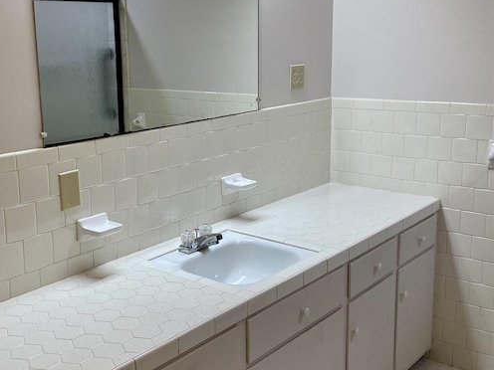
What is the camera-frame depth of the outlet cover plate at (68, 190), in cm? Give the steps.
Edges: (68, 171), (70, 209)
True size across the view ≈ 12.2 cm
Size in the image = √((70 − 68)² + (209 − 171)²) = 38 px
Focal length ≈ 640 px
Distance from the camera = focal length × true size / size in the image = 640 × 12.2 / 38 = 205.5 cm
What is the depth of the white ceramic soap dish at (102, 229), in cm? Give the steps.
Edges: (76, 236), (122, 225)
True size across the view ≈ 15.4 cm
Size in the image = √((122 − 76)² + (236 − 225)²) = 47 px
Distance from the camera = focal length × true size / size in the image = 640 × 15.4 / 47 = 209.7 cm
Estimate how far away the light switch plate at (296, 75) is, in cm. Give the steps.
Edges: (297, 64), (297, 89)
True size across the view ≈ 12.1 cm
Size in the image = 89 − 64 = 25 px
Distance from the camera = focal length × true size / size in the image = 640 × 12.1 / 25 = 309.8 cm
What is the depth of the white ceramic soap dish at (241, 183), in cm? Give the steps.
Edges: (221, 187), (256, 181)
True size across the view ≈ 14.7 cm
Size in the image = √((256 − 221)² + (187 − 181)²) = 36 px
Distance from the camera = focal length × true size / size in the image = 640 × 14.7 / 36 = 261.3 cm
